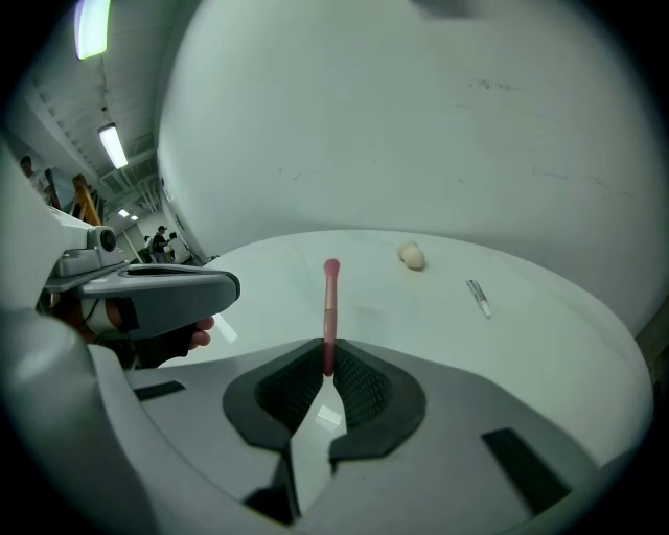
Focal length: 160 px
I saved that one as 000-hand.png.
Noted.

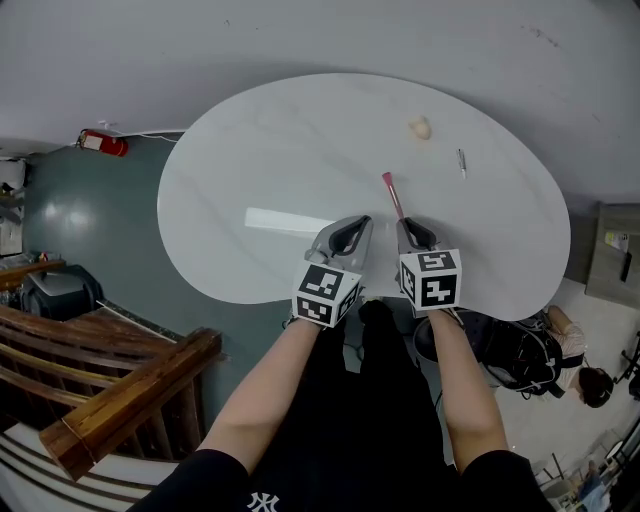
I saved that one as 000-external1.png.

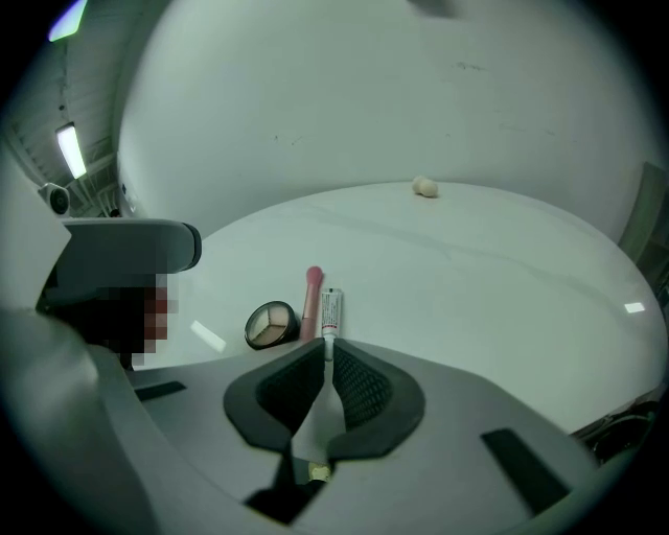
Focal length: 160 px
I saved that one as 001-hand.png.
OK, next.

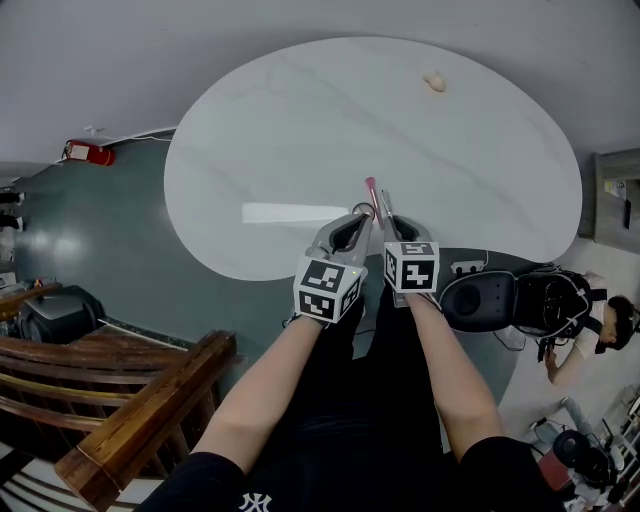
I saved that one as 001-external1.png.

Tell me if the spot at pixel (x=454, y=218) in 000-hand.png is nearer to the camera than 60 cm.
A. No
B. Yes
B

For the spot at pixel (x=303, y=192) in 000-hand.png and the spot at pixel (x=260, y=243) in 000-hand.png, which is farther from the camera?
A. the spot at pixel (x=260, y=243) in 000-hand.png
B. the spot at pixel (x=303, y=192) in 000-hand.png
A

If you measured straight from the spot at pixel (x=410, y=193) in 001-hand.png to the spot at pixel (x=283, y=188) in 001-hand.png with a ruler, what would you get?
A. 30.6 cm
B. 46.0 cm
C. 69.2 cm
B

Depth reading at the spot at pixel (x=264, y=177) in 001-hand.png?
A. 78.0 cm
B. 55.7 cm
B

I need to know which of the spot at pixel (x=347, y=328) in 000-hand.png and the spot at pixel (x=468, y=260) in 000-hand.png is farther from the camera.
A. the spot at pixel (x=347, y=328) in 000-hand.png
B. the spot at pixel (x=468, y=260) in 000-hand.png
B

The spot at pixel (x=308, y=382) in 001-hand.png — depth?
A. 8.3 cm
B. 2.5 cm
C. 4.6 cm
A

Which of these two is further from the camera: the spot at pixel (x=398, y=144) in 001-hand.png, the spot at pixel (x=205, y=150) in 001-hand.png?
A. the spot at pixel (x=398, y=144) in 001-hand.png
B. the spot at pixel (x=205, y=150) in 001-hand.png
B

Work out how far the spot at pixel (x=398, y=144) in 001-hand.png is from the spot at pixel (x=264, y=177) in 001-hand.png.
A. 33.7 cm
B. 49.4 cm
B

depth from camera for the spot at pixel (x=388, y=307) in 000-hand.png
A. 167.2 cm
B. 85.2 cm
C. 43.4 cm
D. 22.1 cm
D

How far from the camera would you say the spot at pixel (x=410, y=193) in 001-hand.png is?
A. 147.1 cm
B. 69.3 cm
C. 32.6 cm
C

